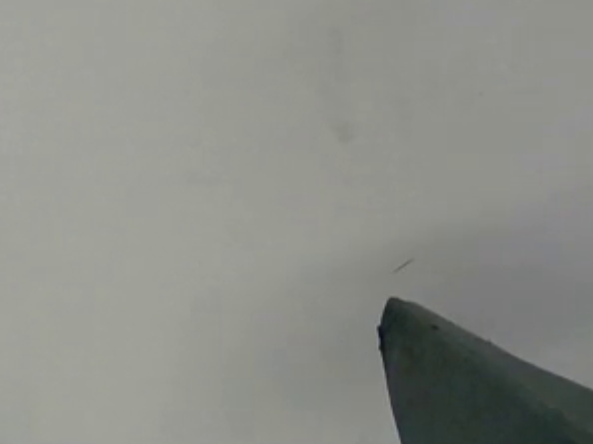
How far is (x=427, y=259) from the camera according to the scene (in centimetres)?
35.0

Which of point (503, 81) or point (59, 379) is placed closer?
point (503, 81)

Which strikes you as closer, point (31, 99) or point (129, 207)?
point (129, 207)

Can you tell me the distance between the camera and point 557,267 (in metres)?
0.331

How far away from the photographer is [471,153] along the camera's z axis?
35.0cm

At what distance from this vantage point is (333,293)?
0.364 m

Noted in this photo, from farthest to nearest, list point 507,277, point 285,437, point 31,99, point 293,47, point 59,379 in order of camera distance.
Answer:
point 31,99 > point 59,379 > point 293,47 > point 285,437 > point 507,277

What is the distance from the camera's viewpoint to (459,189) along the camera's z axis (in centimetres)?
34.9

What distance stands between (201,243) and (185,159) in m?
0.046

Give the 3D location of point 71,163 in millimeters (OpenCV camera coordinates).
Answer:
(-128, -34, 432)

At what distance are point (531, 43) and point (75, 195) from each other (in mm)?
242

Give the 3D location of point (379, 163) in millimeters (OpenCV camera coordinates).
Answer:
(36, -27, 364)

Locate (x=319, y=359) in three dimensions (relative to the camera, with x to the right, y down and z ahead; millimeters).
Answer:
(9, 62, 362)

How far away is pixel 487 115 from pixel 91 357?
0.231 m

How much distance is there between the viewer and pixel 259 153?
0.388 m

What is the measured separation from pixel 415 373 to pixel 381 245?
225 millimetres

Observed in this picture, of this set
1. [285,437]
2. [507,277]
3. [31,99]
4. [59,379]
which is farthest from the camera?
[31,99]

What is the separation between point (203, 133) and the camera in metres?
0.401

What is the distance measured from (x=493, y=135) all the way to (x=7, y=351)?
286mm

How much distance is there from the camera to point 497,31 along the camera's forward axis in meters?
0.352

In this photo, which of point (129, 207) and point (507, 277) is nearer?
point (507, 277)

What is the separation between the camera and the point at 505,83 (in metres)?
0.348

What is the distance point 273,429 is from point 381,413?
0.170 feet
